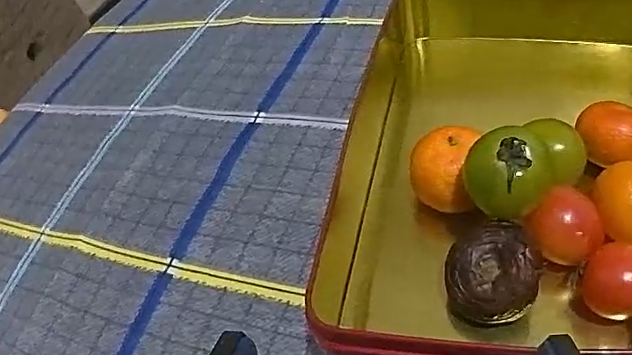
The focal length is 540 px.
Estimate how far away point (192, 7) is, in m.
0.434
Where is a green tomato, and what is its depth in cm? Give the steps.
Position in the image: (511, 163)
Edge pixels: (475, 203), (540, 138)
Size in pixels = sqrt((540 - 475)**2 + (203 - 138)**2) = 92 px
Actual size ~ 3.5 cm
Depth = focal length * actual size / size in pixels = 540 * 3.5 / 92 = 20.5 cm
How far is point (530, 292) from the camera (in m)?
0.197
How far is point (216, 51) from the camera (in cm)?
37.7
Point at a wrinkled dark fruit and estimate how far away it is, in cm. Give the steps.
Position in the image: (490, 265)
Edge pixels: (493, 220), (493, 324)
Size in pixels = 324 - 220 = 104 px
Actual size ~ 4.0 cm
Depth = focal length * actual size / size in pixels = 540 * 4.0 / 104 = 20.8 cm
